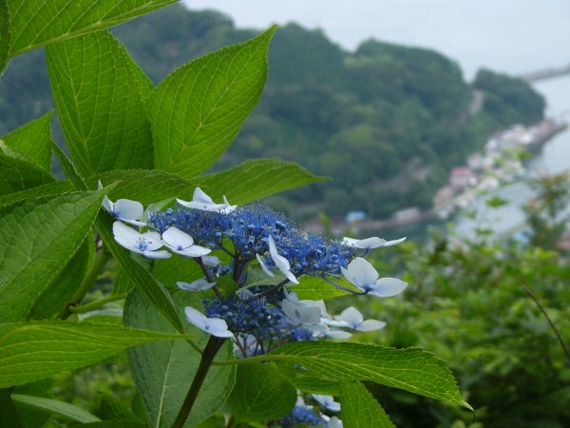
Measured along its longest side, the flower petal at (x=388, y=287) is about 1.8 centimeters.
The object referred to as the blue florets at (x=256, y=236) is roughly 9.8 centimeters long.
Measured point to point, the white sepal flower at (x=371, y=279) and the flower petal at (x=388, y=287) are 1.0 centimeters apart.
